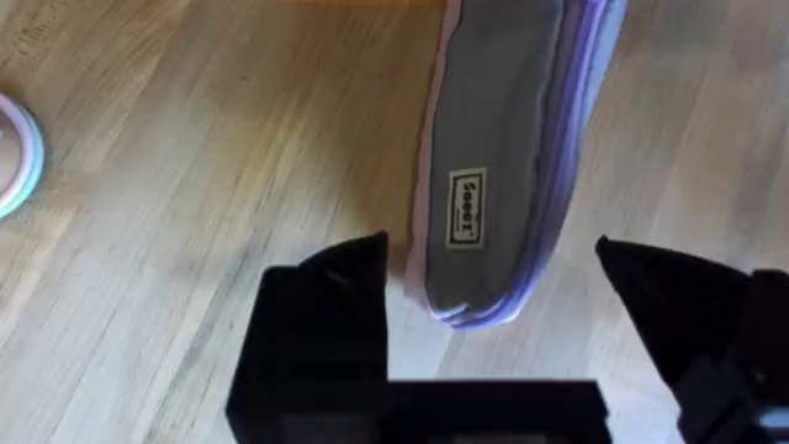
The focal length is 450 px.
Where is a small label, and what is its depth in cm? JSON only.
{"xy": [466, 179], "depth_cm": 22.1}
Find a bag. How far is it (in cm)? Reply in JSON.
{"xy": [519, 135], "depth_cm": 19.1}
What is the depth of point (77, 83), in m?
0.267
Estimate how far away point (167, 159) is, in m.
0.266
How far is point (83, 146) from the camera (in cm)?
26.3
